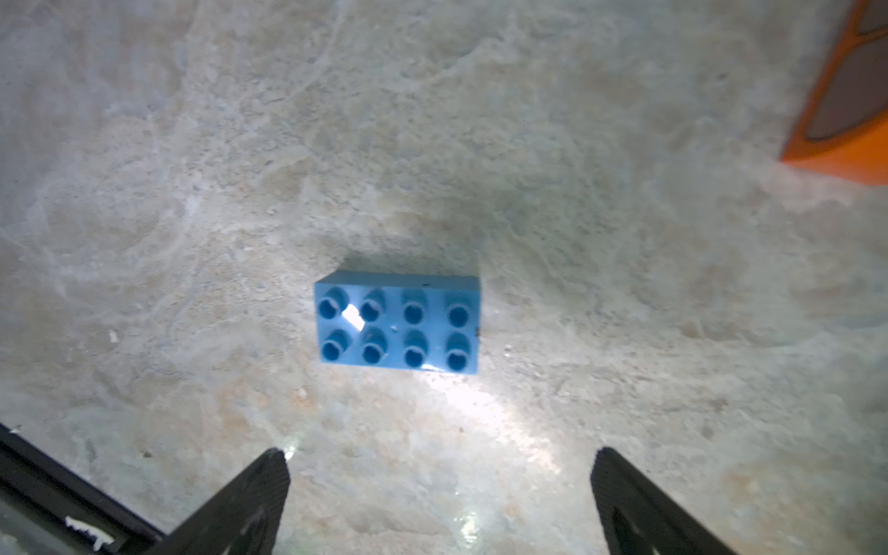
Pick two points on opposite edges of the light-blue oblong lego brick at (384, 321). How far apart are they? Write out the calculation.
Real size ≈ 6.2 cm
Edges: (316, 319), (479, 325)
Apparent size = √((479 − 316)² + (325 − 319)²) = 163 px
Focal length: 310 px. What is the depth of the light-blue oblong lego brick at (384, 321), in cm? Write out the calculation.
Distance = focal length × real size / apparent size = 310 × 6.2 / 163 = 11.8 cm
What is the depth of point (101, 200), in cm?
14.3
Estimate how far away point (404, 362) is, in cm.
11.9
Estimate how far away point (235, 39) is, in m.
0.120
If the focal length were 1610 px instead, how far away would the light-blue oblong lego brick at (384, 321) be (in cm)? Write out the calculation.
Distance = focal length × real size / apparent size = 1610 × 6.2 / 163 = 61.2 cm
